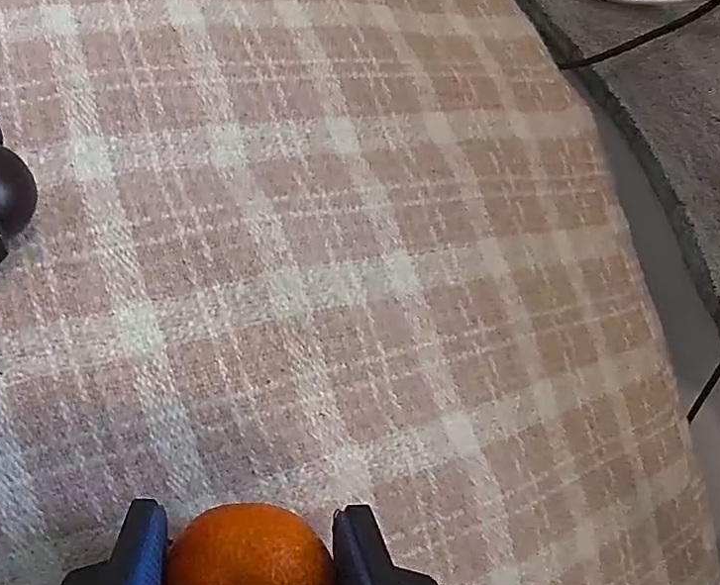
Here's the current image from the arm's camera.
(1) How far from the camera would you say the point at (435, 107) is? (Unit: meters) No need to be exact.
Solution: 0.21 meters
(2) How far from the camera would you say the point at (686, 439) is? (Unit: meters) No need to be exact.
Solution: 0.23 meters
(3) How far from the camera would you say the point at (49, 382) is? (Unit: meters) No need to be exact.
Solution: 0.12 meters
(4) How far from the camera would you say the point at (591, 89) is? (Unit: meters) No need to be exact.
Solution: 0.26 meters
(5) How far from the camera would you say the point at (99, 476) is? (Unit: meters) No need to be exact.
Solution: 0.12 meters
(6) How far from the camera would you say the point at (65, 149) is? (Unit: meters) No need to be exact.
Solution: 0.14 meters
